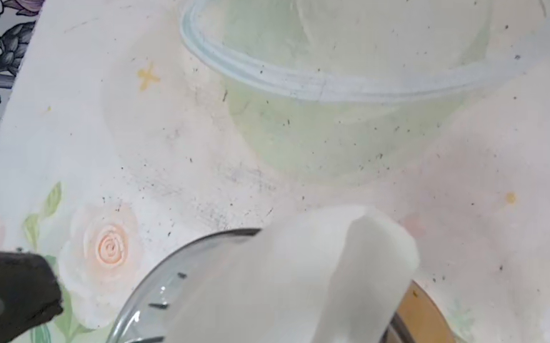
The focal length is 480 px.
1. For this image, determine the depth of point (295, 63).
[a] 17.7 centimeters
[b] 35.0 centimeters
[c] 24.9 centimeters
b
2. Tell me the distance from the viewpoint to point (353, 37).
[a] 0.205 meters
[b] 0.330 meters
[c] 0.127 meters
b
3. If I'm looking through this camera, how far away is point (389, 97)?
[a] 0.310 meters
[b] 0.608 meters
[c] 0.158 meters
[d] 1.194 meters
a
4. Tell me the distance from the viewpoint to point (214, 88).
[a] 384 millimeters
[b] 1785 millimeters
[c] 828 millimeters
a
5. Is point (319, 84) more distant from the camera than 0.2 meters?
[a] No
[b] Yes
b
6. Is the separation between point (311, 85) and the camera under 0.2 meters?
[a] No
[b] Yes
a
